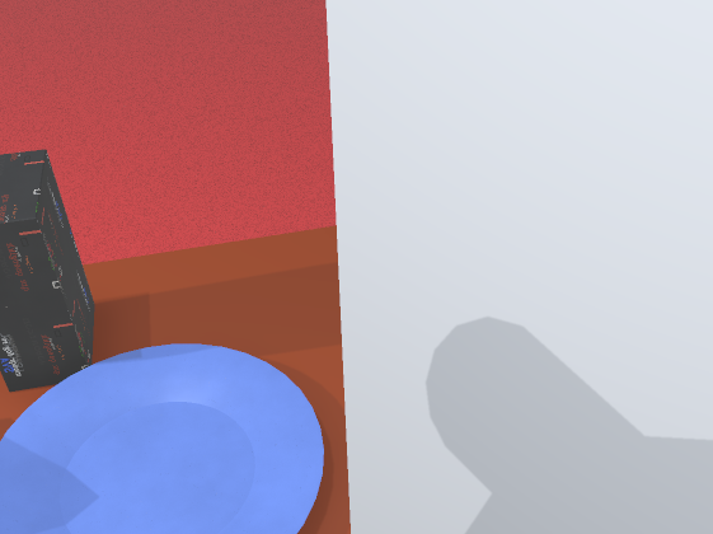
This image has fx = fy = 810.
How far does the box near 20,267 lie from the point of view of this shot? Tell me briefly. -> 0.615m, roughly.
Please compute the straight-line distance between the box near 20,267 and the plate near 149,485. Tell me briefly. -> I get 0.188m.
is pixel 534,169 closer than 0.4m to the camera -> Yes
